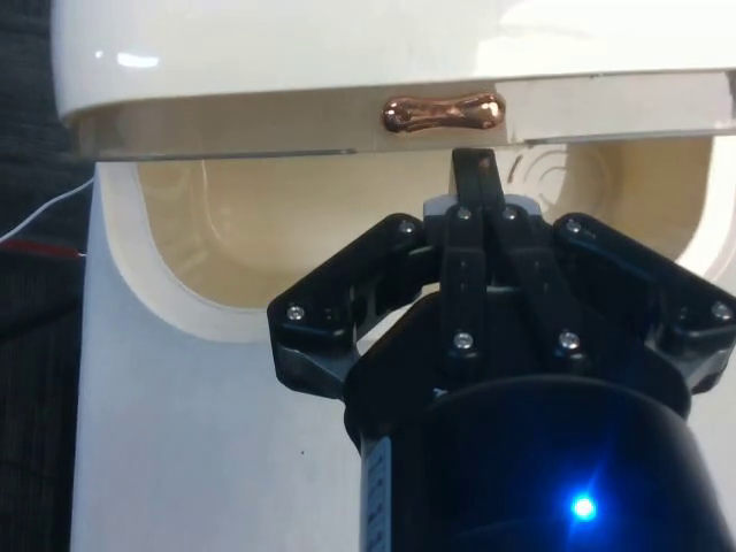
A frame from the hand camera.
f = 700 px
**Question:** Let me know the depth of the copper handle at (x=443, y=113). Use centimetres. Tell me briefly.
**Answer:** The copper handle at (x=443, y=113) is at a depth of 25.4 cm.

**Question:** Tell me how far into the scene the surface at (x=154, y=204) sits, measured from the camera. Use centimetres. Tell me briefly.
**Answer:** From the viewpoint of this photo, the surface at (x=154, y=204) is 40.6 cm away.

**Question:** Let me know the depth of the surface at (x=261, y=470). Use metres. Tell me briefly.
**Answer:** The depth of the surface at (x=261, y=470) is 0.558 m.

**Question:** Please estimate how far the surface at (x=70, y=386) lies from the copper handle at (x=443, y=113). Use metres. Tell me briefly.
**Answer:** Straight-line distance, the surface at (x=70, y=386) to the copper handle at (x=443, y=113): 1.246 m.

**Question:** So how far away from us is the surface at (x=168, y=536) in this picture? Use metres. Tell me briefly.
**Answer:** The estimated depth of the surface at (x=168, y=536) from the camera is 0.570 m.

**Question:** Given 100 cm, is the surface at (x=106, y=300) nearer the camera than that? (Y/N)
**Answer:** Y

